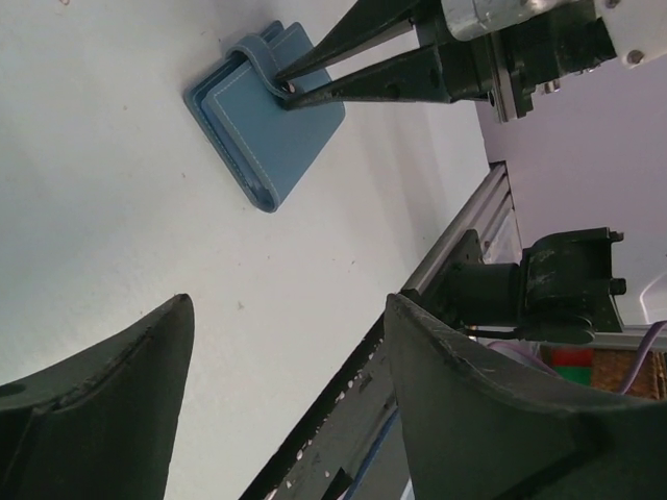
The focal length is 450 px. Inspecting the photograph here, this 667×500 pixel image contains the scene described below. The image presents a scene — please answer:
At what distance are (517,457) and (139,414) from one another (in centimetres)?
7.3

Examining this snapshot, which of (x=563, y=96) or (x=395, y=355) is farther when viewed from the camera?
(x=563, y=96)

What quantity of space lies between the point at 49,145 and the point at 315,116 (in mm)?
159

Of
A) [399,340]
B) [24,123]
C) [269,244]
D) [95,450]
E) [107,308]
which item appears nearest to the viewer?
[95,450]

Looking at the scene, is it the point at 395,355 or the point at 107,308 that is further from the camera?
the point at 107,308

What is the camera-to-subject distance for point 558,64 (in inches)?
7.93

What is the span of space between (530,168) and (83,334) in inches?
26.43

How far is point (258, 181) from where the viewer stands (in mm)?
244

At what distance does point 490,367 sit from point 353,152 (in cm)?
28.3

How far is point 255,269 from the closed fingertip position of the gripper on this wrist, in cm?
11.0

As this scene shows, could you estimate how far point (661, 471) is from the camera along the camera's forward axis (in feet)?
0.148

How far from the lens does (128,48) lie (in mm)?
197

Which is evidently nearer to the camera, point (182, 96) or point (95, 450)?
point (95, 450)

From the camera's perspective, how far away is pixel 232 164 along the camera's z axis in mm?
238

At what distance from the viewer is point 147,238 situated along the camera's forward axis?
19.8 centimetres

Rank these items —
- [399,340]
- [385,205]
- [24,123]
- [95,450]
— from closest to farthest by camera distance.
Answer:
[95,450]
[399,340]
[24,123]
[385,205]

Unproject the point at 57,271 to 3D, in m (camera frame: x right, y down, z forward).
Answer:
(-0.107, 0.008, 0.164)

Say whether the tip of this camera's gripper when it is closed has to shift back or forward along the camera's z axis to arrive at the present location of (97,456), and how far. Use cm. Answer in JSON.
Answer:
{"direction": "back", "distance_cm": 7.6}

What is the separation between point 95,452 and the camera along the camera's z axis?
2.82 inches

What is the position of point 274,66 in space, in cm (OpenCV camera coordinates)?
(-3.4, -10.4, 25.1)

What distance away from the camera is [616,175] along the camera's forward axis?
644 millimetres

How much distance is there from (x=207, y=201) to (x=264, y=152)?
0.041 m

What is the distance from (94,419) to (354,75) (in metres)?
0.190

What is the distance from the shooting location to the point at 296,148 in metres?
0.265

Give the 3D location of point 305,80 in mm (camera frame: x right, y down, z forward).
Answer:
(-17, -98, 260)

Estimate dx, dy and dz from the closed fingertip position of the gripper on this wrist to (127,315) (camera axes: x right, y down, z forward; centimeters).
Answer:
(-7.4, 1.0, 3.9)

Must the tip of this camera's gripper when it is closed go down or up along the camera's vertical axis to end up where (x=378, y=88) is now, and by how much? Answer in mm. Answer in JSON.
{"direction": "up", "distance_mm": 94}
